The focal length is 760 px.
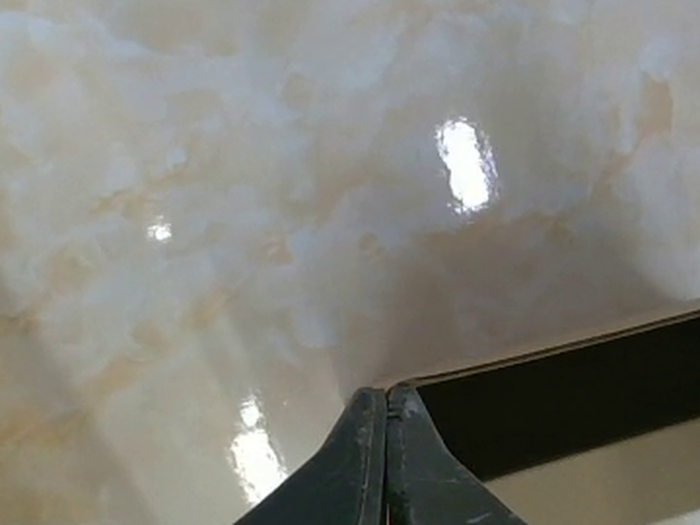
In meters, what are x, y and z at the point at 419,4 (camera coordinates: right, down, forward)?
(0.021, -0.078, 0.236)

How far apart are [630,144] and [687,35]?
4.1cm

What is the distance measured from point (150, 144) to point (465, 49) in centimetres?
10.1

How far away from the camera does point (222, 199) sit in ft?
0.760

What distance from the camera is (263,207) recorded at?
0.768 feet

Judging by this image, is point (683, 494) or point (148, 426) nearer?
point (683, 494)

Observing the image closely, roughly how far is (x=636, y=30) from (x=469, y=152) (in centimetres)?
7.0

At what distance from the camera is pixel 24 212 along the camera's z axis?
0.729ft

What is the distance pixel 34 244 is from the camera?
8.80 inches

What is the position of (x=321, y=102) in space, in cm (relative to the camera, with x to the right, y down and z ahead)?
(-0.8, -4.8, 23.4)

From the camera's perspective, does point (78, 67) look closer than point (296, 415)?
Yes

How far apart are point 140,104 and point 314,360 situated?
93 millimetres

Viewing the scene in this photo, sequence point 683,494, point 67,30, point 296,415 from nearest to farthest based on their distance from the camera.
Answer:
1. point 683,494
2. point 67,30
3. point 296,415

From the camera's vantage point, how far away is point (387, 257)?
243 mm

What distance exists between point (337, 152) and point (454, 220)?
0.142 feet

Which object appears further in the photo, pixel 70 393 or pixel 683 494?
pixel 70 393

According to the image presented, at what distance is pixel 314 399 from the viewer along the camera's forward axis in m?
0.243

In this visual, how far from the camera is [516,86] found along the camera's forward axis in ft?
0.802

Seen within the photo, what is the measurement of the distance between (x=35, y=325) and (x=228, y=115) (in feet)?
0.275

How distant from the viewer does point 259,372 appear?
23.9 centimetres

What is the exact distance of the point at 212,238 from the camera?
23.2 cm

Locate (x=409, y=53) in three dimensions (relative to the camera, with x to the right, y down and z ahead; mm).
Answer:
(18, -64, 237)

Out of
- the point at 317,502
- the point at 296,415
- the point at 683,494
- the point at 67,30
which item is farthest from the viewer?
the point at 296,415
